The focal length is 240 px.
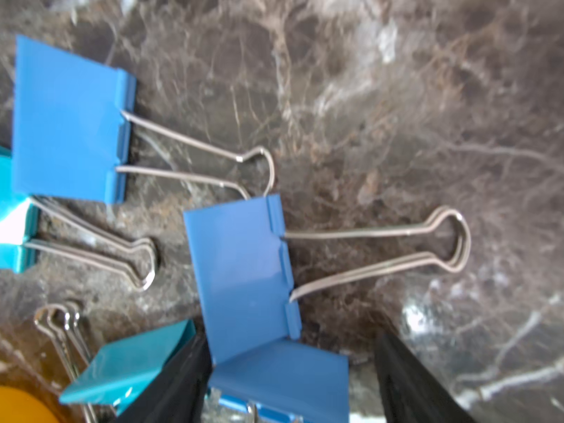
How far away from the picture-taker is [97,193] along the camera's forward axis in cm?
10.1

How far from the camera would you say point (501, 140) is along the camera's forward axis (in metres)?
0.080

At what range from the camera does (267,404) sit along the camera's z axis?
0.256 feet

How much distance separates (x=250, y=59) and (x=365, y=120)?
4.9 cm

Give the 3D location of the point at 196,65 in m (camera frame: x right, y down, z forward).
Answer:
(-0.034, -0.055, 0.096)

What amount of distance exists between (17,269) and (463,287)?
0.197 metres

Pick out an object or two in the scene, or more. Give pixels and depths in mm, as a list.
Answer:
- blue clip [280, 377]: 84 mm

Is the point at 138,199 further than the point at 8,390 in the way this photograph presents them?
No

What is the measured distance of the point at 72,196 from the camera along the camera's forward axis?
9.8cm

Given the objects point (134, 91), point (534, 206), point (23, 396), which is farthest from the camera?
point (23, 396)

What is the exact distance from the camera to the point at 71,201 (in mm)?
116

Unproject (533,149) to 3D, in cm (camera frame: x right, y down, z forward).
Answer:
(8.6, -2.0, 7.8)

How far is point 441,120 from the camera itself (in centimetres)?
8.2

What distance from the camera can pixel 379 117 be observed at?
0.282ft

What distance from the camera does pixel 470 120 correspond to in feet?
0.265

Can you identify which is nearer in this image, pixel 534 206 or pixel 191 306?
pixel 534 206

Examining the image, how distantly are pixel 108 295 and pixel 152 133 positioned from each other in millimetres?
77

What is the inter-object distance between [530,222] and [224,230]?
0.108 metres
